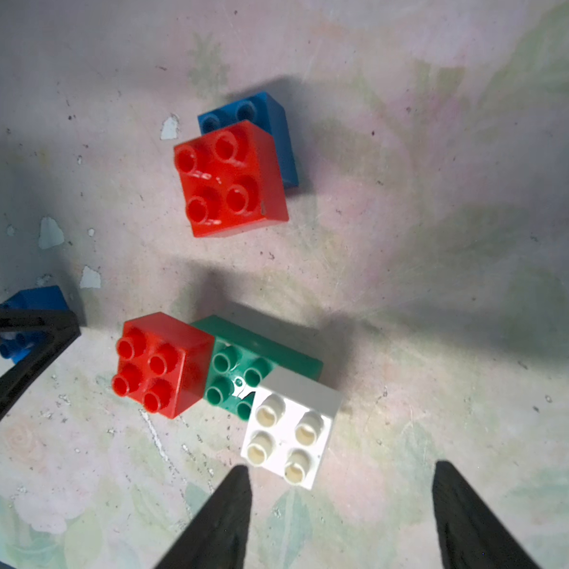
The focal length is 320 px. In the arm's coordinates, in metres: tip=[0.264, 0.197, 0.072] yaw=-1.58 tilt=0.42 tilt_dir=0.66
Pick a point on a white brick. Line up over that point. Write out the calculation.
White brick: pixel (290, 431)
Going straight down, the gripper lands at: (368, 384)
Gap right in the image ≈ -0.024 m
Gap up in the image ≈ -0.005 m
Image right, in the arm's axes = (cos(yaw), sin(yaw)) = (cos(-1.58), sin(-1.58)) = (-0.009, -1.000)
Image up, in the arm's axes = (-sin(yaw), cos(yaw)) = (1.000, -0.009)
Move = gap right × image right + gap up × image up = -0.024 × (-0.009, -1.000) + (-0.005) × (1.000, -0.009) = (-0.005, 0.024) m
Goal = tip + move = (0.264, 0.197) + (-0.005, 0.024) = (0.259, 0.221) m
Distance to move = √((-0.005)² + 0.024²) = 0.025 m
Already lined up (within 0.02 m)? 0.025 ≥ 0.02, so no
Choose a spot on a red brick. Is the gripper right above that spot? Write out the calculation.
Red brick: pixel (163, 362)
Going straight down, the gripper lands at: (368, 384)
Gap right in the image ≈ -0.079 m
Gap up in the image ≈ 0.015 m
Image right, in the arm's axes = (cos(yaw), sin(yaw)) = (cos(-1.58), sin(-1.58)) = (-0.009, -1.000)
Image up, in the arm's axes = (-sin(yaw), cos(yaw)) = (1.000, -0.009)
Move = gap right × image right + gap up × image up = -0.079 × (-0.009, -1.000) + 0.015 × (1.000, -0.009) = (0.016, 0.079) m
Goal = tip + move = (0.264, 0.197) + (0.016, 0.079) = (0.280, 0.276) m
Distance to move = √(0.016² + 0.079²) = 0.081 m
Lined up (within 0.02 m)? 0.081 ≥ 0.02, so no
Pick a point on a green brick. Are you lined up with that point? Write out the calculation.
Green brick: pixel (249, 362)
Going straight down, the gripper lands at: (368, 384)
Gap right in the image ≈ -0.051 m
Gap up in the image ≈ 0.012 m
Image right, in the arm's axes = (cos(yaw), sin(yaw)) = (cos(-1.58), sin(-1.58)) = (-0.009, -1.000)
Image up, in the arm's axes = (-sin(yaw), cos(yaw)) = (1.000, -0.009)
Move = gap right × image right + gap up × image up = -0.051 × (-0.009, -1.000) + 0.012 × (1.000, -0.009) = (0.012, 0.051) m
Goal = tip + move = (0.264, 0.197) + (0.012, 0.051) = (0.276, 0.248) m
Distance to move = √(0.012² + 0.051²) = 0.052 m
Lined up (within 0.02 m)? 0.052 ≥ 0.02, so no
